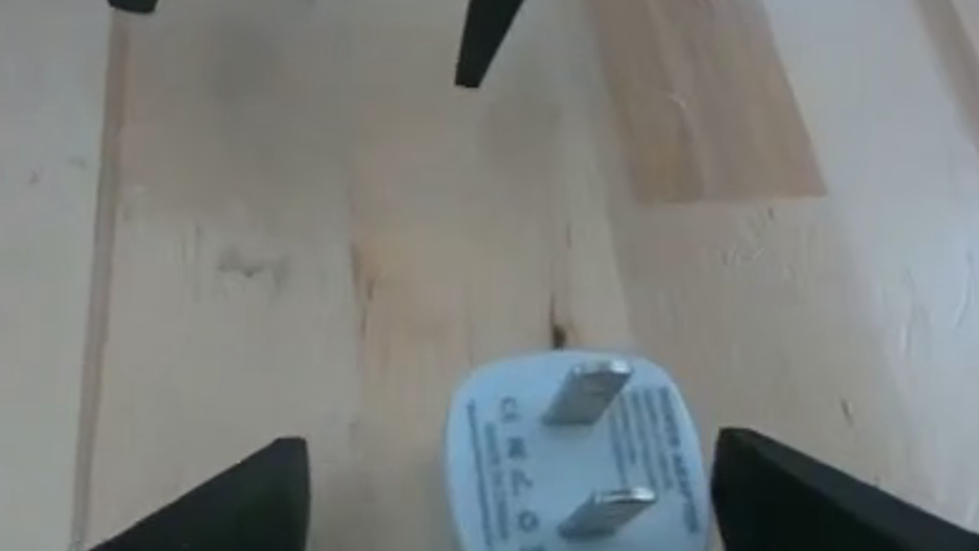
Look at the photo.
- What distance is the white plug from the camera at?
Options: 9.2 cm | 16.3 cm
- 9.2 cm
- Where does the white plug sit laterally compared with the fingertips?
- 0.5 cm right
